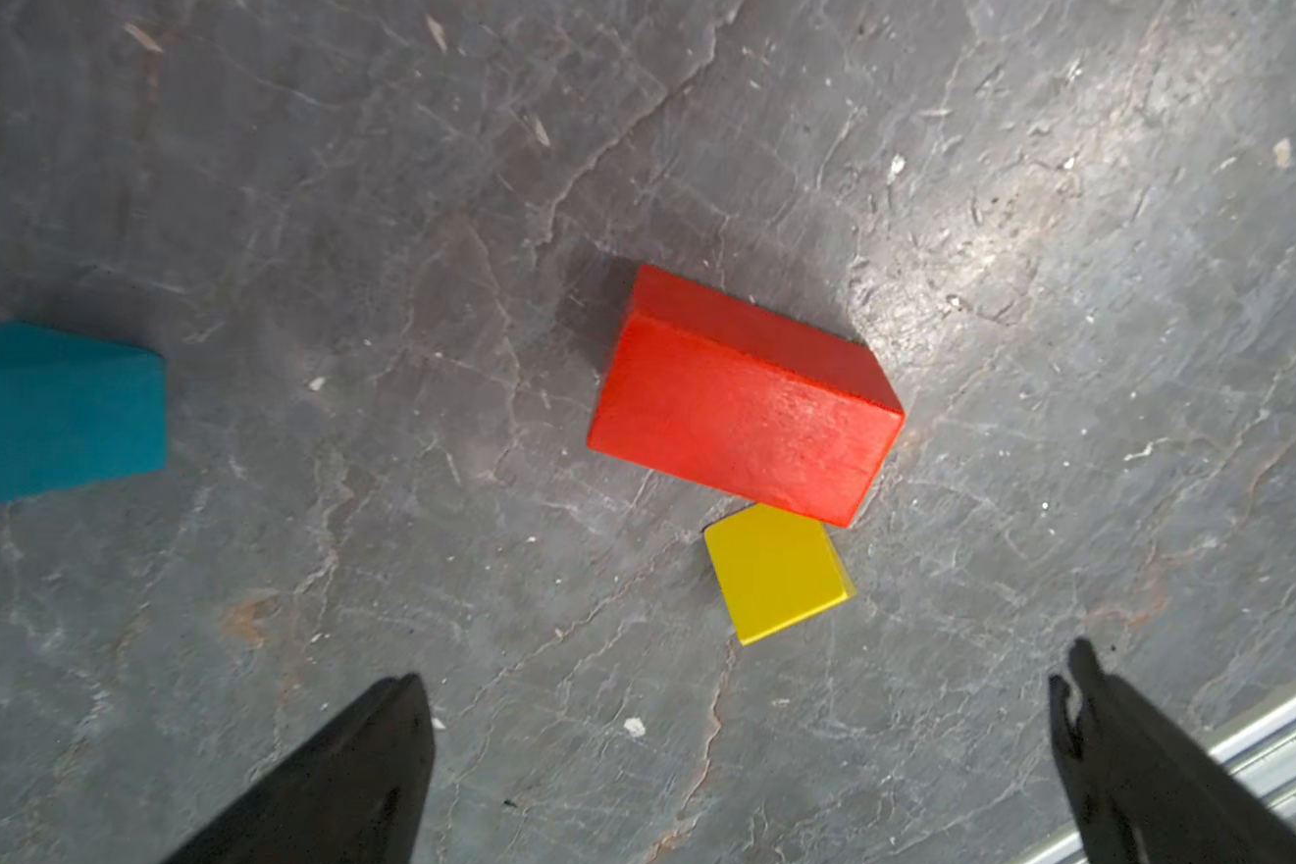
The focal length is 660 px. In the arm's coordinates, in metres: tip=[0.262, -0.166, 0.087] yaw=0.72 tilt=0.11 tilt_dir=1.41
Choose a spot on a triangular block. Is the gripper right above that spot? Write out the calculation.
Triangular block: at (10, 414)
Going straight down, the gripper lands at: (709, 440)
Error right in the image: about -0.140 m
Error up in the image: about 0.023 m
Image right, in the arm's axes = (cos(yaw), sin(yaw)) = (cos(0.72), sin(0.72)) = (0.752, 0.659)
Image up, in the arm's axes = (-sin(yaw), cos(yaw)) = (-0.659, 0.752)
Move = error right * image right + error up * image up = -0.140 * (0.752, 0.659) + 0.023 * (-0.659, 0.752) = (-0.120, -0.075) m
New position = tip + move = (0.262, -0.166) + (-0.120, -0.075) = (0.142, -0.241) m
Length of the move = sqrt((-0.120)^2 + (-0.075)^2) = 0.142 m
Lined up (within 0.02 m)? 0.142 >= 0.02, so no
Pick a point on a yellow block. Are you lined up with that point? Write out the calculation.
Yellow block: at (778, 571)
Going straight down, the gripper lands at: (709, 440)
Error right in the image: about 0.016 m
Error up in the image: about -0.032 m
Image right, in the arm's axes = (cos(yaw), sin(yaw)) = (cos(0.72), sin(0.72)) = (0.752, 0.659)
Image up, in the arm's axes = (-sin(yaw), cos(yaw)) = (-0.659, 0.752)
Move = error right * image right + error up * image up = 0.016 * (0.752, 0.659) + (-0.032) * (-0.659, 0.752) = (0.033, -0.014) m
New position = tip + move = (0.262, -0.166) + (0.033, -0.014) = (0.295, -0.180) m
Length of the move = sqrt(0.033^2 + (-0.014)^2) = 0.036 m
Lined up (within 0.02 m)? 0.036 >= 0.02, so no
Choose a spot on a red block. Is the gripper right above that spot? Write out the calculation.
Red block: at (744, 399)
Going straight down, the gripper lands at: (709, 440)
Error right in the image: about 0.006 m
Error up in the image: about 0.024 m
Image right, in the arm's axes = (cos(yaw), sin(yaw)) = (cos(0.72), sin(0.72)) = (0.752, 0.659)
Image up, in the arm's axes = (-sin(yaw), cos(yaw)) = (-0.659, 0.752)
Move = error right * image right + error up * image up = 0.006 * (0.752, 0.659) + 0.024 * (-0.659, 0.752) = (-0.011, 0.022) m
New position = tip + move = (0.262, -0.166) + (-0.011, 0.022) = (0.251, -0.144) m
Length of the move = sqrt((-0.011)^2 + 0.022^2) = 0.025 m
Lined up (within 0.02 m)? 0.025 >= 0.02, so no
